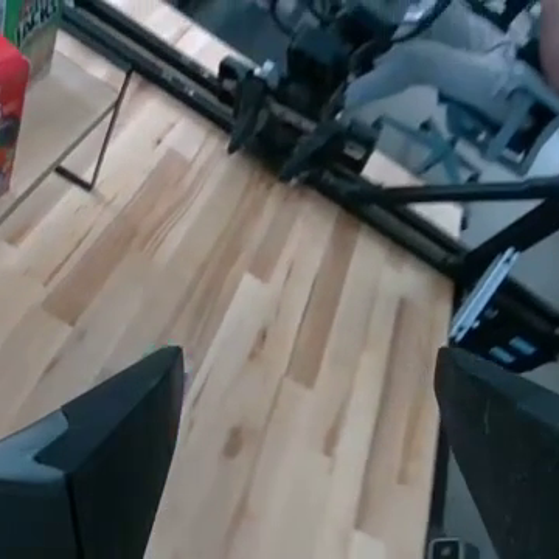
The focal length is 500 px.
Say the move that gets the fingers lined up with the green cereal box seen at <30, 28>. Left 186 mm and up 106 mm
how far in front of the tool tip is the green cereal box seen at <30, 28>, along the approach 307 mm
